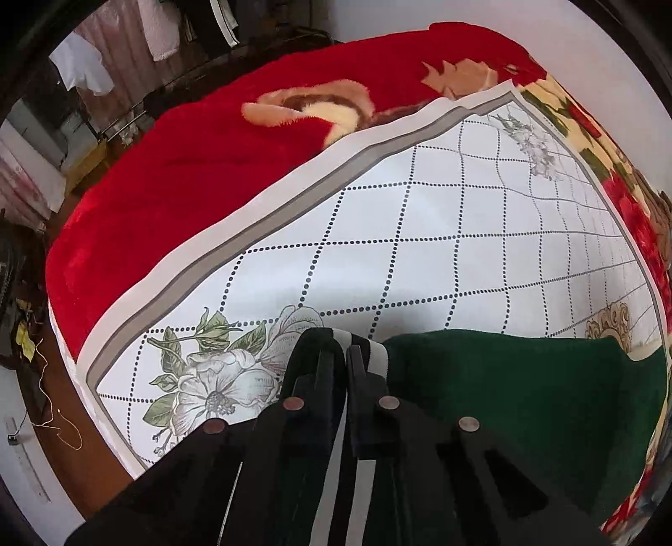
Q: Where in the image do you see the white quilted sheet, and how far from the camera (in m)?
A: (420, 252), 0.20 m
Q: Length of the straight line joining the red plush blanket @ (189, 189) and pixel (209, 157)?
A: ~0.04 m
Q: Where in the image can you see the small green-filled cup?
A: I can't tell, because I don't see any small green-filled cup.
